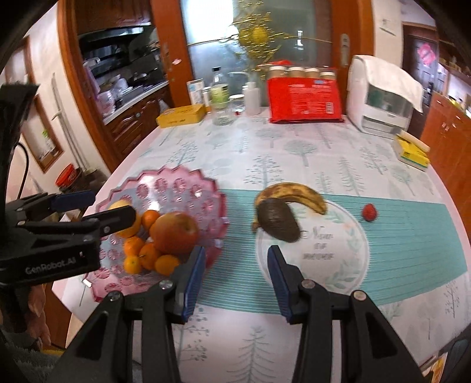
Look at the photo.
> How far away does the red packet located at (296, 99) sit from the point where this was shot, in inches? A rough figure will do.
approx. 20 inches
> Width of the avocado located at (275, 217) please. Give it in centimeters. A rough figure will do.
approx. 5 centimeters
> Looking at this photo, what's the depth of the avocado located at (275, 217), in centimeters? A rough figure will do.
approx. 26 centimeters
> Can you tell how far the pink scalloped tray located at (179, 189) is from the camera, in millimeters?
approx. 333 millimeters
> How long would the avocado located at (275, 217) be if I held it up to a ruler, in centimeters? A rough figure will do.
approx. 7 centimeters
